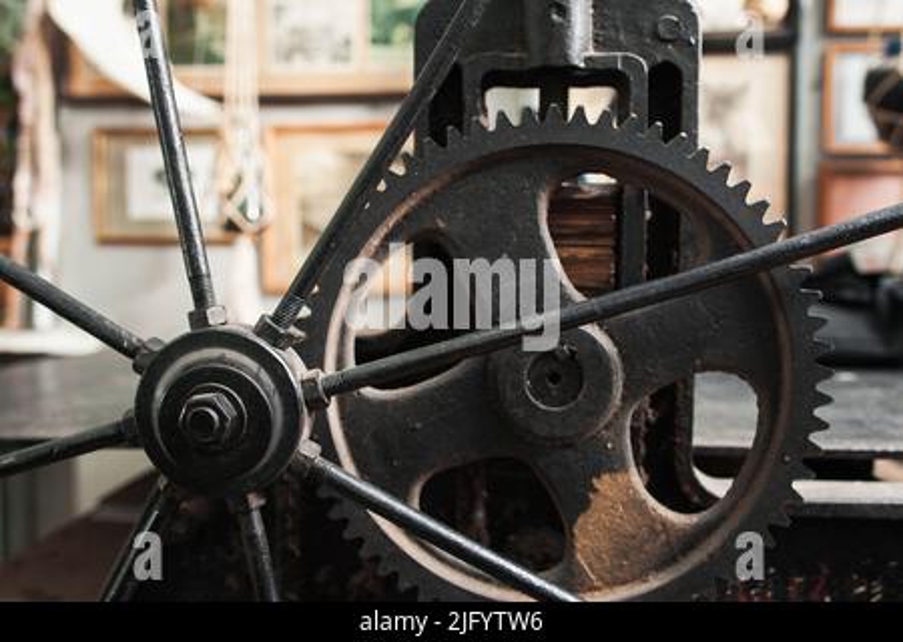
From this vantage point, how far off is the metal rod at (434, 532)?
Maybe 1061 mm.
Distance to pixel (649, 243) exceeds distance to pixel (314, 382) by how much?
Around 182 mm deeper.
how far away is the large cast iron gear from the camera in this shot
1140 mm from the camera.
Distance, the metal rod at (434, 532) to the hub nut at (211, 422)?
179 mm
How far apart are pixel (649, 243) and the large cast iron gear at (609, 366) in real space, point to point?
About 159 mm.
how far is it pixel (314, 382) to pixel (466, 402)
About 160 mm, straight-line.
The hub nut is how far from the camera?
That's 1045 mm.
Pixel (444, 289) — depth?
Maybe 1224 mm.
